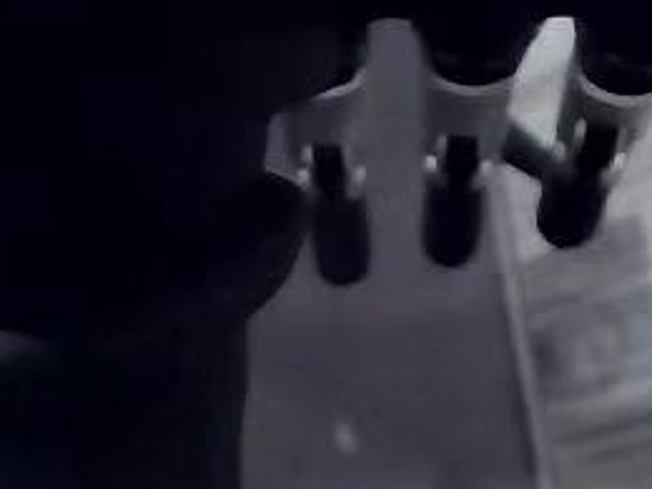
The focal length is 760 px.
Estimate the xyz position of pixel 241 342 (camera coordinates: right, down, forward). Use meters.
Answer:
(-0.008, 0.009, 0.072)

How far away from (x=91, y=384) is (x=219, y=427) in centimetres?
1.6

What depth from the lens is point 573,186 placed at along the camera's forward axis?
14.2 cm

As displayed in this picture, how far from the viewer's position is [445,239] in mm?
164

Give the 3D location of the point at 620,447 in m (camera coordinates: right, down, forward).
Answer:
(0.254, 0.172, 0.607)

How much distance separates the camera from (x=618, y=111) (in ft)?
0.385

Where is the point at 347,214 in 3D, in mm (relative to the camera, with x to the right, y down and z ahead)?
(5, -6, 152)

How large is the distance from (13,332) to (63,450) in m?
0.011

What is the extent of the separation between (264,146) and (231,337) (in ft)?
0.054

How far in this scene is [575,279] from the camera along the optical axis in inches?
26.50

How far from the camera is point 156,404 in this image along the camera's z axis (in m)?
0.064

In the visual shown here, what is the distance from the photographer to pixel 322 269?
0.532ft

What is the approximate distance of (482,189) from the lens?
0.503ft

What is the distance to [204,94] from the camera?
5.5 centimetres

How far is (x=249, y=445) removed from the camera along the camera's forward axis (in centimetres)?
31.8

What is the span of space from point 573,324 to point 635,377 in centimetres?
8.0

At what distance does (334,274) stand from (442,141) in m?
0.038
